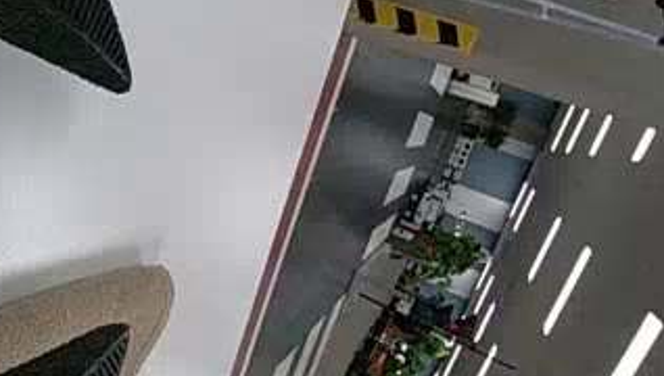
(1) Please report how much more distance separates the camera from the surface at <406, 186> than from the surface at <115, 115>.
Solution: 7.97 metres
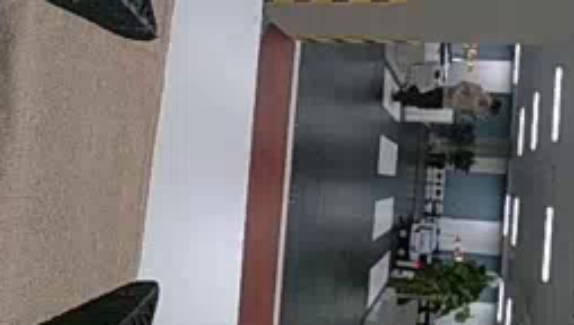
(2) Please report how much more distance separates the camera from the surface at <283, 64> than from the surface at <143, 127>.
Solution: 2.67 metres
